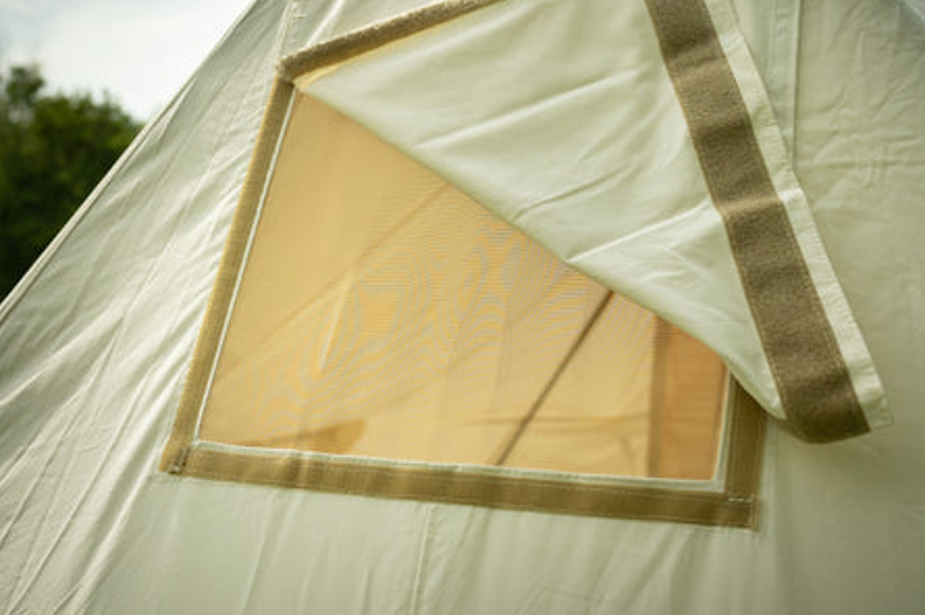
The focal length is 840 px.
Guess how far the folded flap seen at (x=626, y=154) is from the lens. Answer in centimetres. Roughly is fine.
68 centimetres.
closer one? the spot at (x=574, y=177) / the spot at (x=283, y=258)
The spot at (x=574, y=177).
I want to know how far the spot at (x=310, y=547) is from the camera. Answer in centimetres. Roughly is fine.
69 centimetres.
Between the spot at (x=414, y=605) and the spot at (x=574, y=177), how far is it (centimetres)? Roughly is fine.
36 centimetres.
